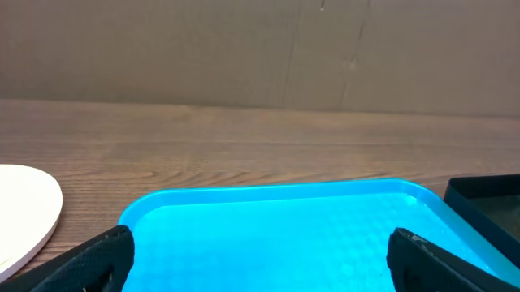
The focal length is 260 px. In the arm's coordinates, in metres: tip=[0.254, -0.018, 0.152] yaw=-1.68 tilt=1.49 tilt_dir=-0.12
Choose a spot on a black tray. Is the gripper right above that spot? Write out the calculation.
Black tray: pixel (487, 199)
Going straight down, the gripper lands: below the image
Error right in the image ≈ 0.356 m
Error up in the image ≈ 0.231 m
Image right, in the arm's axes = (cos(yaw), sin(yaw)) = (cos(-1.68), sin(-1.68)) = (-0.109, -0.994)
Image up, in the arm's axes = (-sin(yaw), cos(yaw)) = (0.994, -0.109)
Move = error right × image right + error up × image up = 0.356 × (-0.109, -0.994) + 0.231 × (0.994, -0.109) = (0.191, -0.379) m
Target = tip + move = (0.254, -0.018) + (0.191, -0.379) = (0.445, -0.397) m
Distance to move = √(0.191² + (-0.379)²) = 0.424 m
Lined up (within 0.02 m)? 0.424 ≥ 0.02, so no
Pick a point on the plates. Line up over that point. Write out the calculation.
Plates: pixel (24, 212)
Going straight down, the gripper lands: below the image
Error right in the image ≈ -0.241 m
Error up in the image ≈ 0.142 m
Image right, in the arm's axes = (cos(yaw), sin(yaw)) = (cos(-1.68), sin(-1.68)) = (-0.109, -0.994)
Image up, in the arm's axes = (-sin(yaw), cos(yaw)) = (0.994, -0.109)
Move = error right × image right + error up × image up = -0.241 × (-0.109, -0.994) + 0.142 × (0.994, -0.109) = (0.167, 0.224) m
Target = tip + move = (0.254, -0.018) + (0.167, 0.224) = (0.421, 0.206) m
Distance to move = √(0.167² + 0.224²) = 0.279 m
Lined up before moving (within 0.02 m)? 0.279 ≥ 0.02, so no
